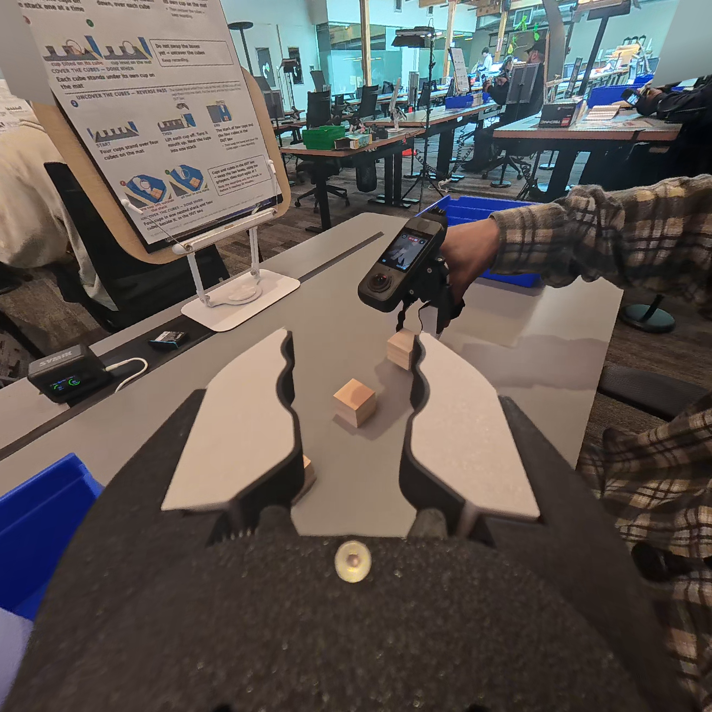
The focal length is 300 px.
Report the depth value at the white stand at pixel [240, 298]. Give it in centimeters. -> 64.1 centimeters from the camera.
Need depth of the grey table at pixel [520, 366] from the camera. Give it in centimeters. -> That's 44.8 centimeters.
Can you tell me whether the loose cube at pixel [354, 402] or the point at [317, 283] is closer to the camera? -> The loose cube at pixel [354, 402] is closest.
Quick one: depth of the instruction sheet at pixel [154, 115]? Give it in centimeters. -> Depth: 42.1 centimeters.
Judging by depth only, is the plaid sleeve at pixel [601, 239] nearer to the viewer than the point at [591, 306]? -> Yes
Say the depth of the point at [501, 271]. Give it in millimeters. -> Around 371 millimeters.
